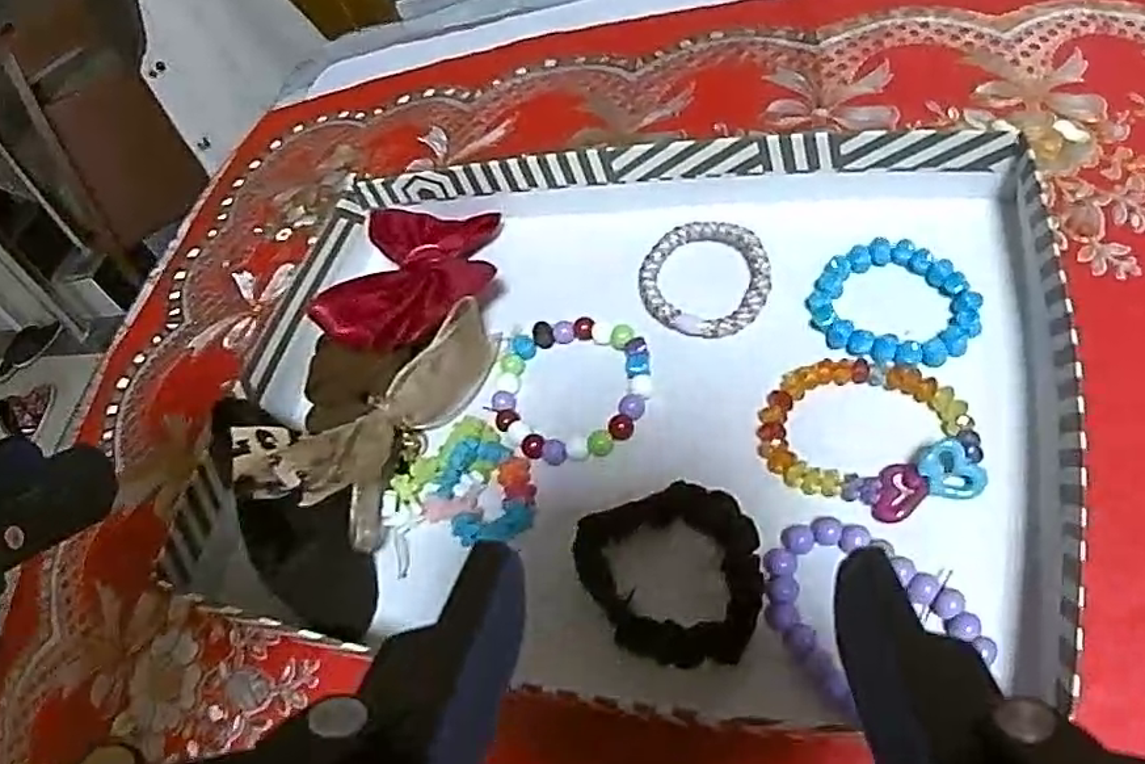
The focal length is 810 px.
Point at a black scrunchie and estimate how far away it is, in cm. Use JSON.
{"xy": [681, 504], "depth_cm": 25.9}
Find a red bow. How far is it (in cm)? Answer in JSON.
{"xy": [390, 309], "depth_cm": 31.2}
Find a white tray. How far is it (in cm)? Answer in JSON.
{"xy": [586, 214], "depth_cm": 36.8}
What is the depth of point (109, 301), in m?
1.831
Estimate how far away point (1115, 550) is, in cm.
21.8
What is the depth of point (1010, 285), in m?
0.285
